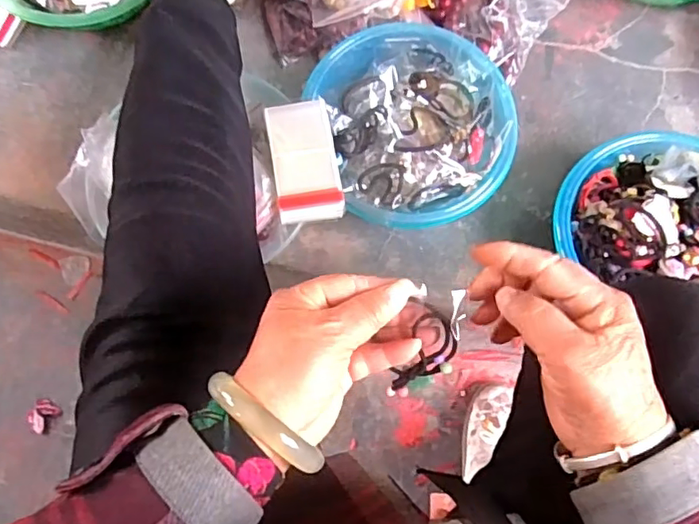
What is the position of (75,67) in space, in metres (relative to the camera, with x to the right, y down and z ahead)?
(-0.338, -0.240, 0.690)

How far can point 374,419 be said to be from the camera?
2.513ft

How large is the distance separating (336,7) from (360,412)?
0.511m

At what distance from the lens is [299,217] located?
56.3 cm

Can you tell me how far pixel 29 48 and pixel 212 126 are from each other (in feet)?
1.187

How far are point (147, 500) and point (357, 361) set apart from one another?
0.136 meters

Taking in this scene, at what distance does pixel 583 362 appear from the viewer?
0.284m

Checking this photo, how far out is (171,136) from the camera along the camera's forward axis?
481 mm

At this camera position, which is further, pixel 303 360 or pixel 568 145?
pixel 568 145

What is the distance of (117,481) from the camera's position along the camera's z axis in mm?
264

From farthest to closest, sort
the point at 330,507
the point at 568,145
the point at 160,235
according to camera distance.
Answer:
1. the point at 568,145
2. the point at 160,235
3. the point at 330,507

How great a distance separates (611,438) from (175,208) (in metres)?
0.339

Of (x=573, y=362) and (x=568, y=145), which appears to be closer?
(x=573, y=362)

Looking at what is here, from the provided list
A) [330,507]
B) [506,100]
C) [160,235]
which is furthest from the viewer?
[506,100]

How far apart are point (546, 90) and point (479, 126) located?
0.173 m

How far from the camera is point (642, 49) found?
2.383ft

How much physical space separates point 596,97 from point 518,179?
15.4cm

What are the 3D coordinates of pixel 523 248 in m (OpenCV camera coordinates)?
(0.097, -0.007, 0.319)

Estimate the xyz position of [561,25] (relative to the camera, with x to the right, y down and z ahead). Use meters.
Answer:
(0.268, -0.299, 0.730)

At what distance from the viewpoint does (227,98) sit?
0.537 meters

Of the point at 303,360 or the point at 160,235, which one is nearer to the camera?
the point at 303,360

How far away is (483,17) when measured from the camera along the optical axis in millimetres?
678

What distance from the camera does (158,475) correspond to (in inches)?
10.34
